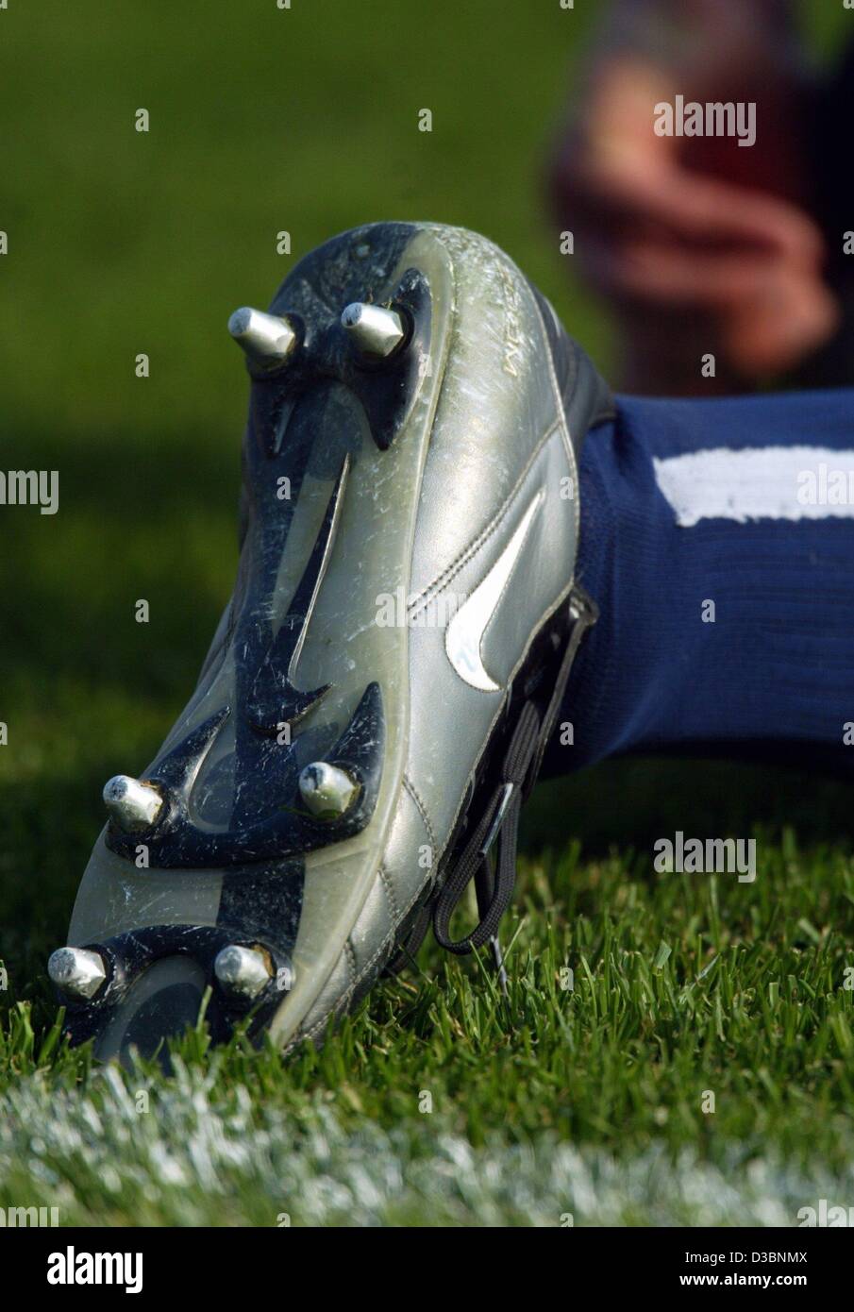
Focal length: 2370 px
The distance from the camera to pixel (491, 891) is 78.1 cm.
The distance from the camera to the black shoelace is 77.8 cm.
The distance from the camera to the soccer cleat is 75.4 cm.
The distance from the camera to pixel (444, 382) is 78.4 cm.
